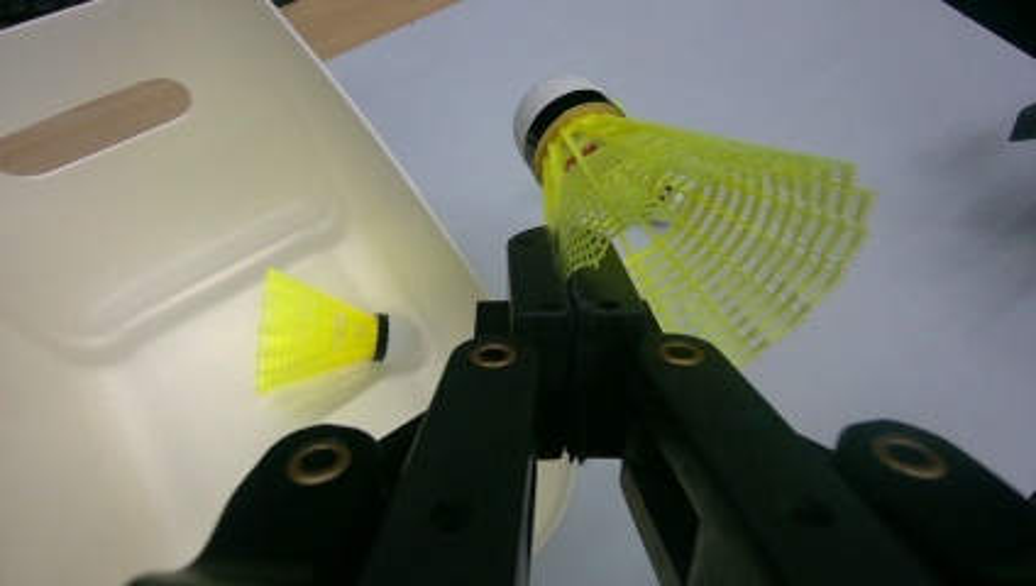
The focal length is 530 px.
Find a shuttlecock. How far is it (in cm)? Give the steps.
Location: (321, 335)
Opposite edges: (260, 330), (413, 340)
Size in the image = √((413 − 260)² + (340 − 330)²) = 153 px
Actual size ≈ 8.4 cm
Distance = focal length × actual size / size in the image = 530 × 8.4 / 153 = 29.1 cm
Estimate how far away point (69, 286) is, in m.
0.28
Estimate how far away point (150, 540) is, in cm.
25.6
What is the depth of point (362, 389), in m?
0.29
